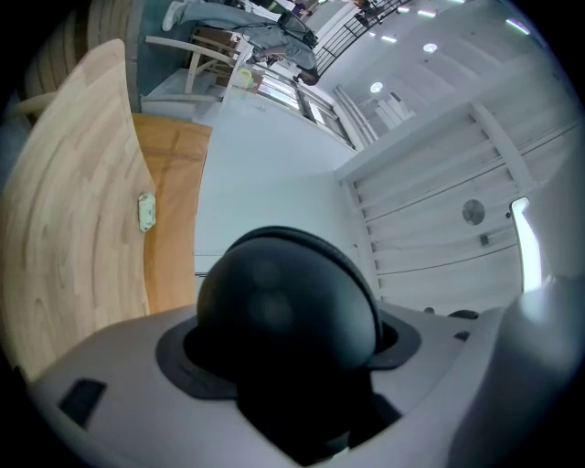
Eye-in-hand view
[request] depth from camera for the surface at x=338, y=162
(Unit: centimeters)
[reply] 205
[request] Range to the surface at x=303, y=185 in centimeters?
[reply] 142
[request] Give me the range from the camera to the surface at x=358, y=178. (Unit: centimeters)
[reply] 178
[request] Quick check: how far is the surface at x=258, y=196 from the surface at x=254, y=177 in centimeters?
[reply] 19
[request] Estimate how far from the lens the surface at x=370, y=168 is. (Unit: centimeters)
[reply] 157
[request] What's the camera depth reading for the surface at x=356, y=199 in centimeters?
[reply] 180
